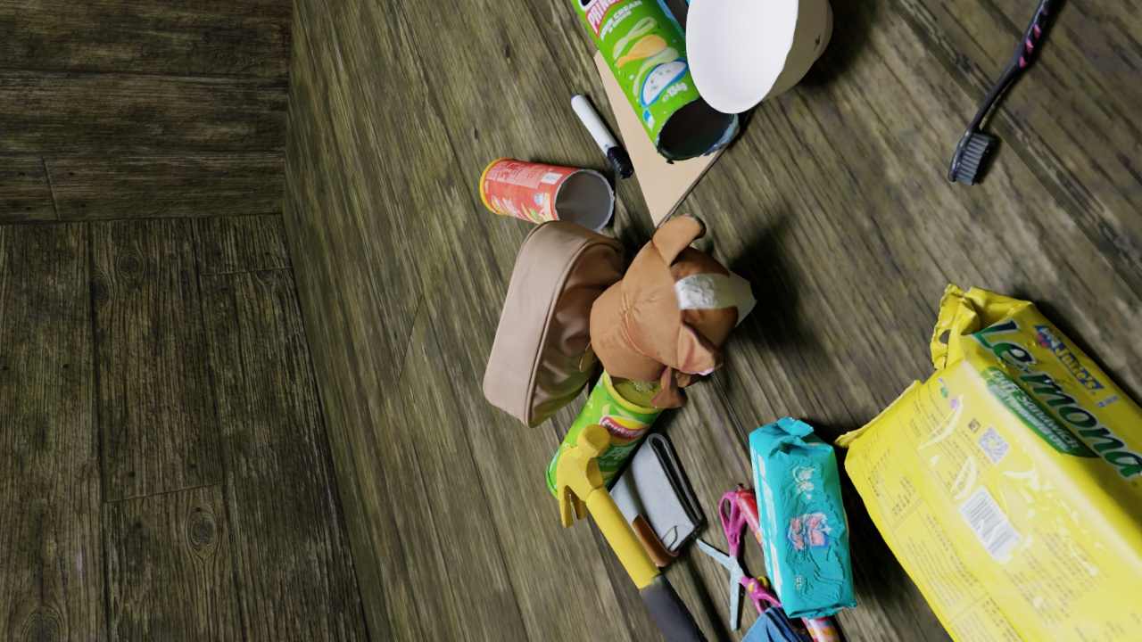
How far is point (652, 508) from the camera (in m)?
0.794
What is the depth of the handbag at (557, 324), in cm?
81.0
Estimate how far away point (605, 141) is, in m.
0.836
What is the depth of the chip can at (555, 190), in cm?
92.5
